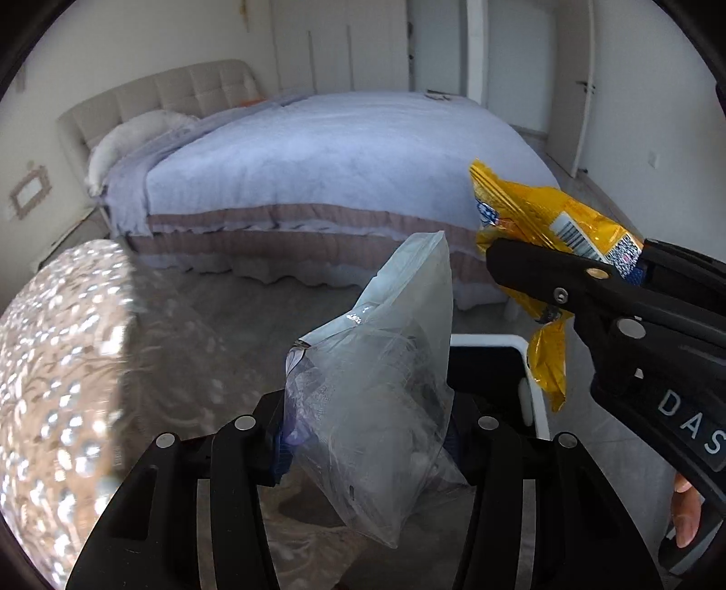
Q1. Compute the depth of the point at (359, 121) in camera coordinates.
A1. 70.1 centimetres

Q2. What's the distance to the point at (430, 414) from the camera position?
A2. 8.0 centimetres

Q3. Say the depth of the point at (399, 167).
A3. 54.8 centimetres

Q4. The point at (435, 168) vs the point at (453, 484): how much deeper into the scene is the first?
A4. 45.8 centimetres

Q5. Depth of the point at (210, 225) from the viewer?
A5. 79.6 centimetres

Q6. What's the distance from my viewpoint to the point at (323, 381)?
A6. 7.6 centimetres

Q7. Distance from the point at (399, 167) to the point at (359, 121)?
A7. 30.3 centimetres

